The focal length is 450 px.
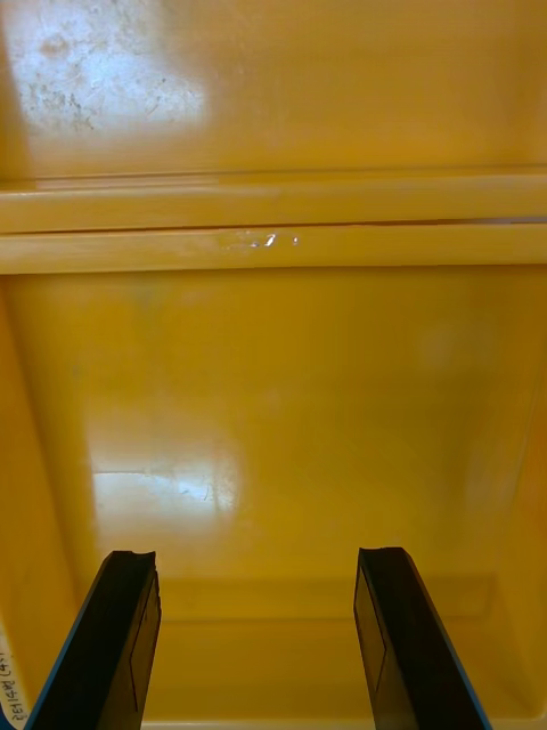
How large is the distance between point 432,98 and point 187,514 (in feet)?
0.90

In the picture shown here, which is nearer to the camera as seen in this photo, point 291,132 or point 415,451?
point 291,132

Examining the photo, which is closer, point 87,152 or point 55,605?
point 87,152

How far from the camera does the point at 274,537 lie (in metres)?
0.30

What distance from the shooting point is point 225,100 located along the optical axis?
0.21 meters

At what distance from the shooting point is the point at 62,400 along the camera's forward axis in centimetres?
26.7

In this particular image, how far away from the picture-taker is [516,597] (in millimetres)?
295

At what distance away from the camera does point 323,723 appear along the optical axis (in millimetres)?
283

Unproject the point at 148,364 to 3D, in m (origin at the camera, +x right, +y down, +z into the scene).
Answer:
(-0.065, 0.006, 0.257)

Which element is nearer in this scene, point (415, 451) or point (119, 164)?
point (119, 164)

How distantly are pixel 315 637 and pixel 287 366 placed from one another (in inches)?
8.21

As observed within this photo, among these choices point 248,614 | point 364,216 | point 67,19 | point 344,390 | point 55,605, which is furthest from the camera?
point 248,614

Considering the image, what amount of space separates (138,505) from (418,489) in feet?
0.60

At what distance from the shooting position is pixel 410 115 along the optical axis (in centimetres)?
21.0

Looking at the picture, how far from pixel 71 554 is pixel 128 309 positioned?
186 mm

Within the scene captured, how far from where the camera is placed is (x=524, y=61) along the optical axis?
0.20 m

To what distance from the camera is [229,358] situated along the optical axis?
25.5 cm

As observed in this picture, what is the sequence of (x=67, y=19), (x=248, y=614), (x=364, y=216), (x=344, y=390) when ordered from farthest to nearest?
(x=248, y=614)
(x=344, y=390)
(x=67, y=19)
(x=364, y=216)

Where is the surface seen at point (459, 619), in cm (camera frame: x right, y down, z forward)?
(14.5, 19.5, 32.5)

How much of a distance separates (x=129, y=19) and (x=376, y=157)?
129 millimetres

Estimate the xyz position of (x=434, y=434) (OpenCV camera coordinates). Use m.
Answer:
(0.104, 0.048, 0.270)

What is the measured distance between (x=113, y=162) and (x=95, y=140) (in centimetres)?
1.3

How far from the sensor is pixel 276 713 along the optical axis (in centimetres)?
28.7
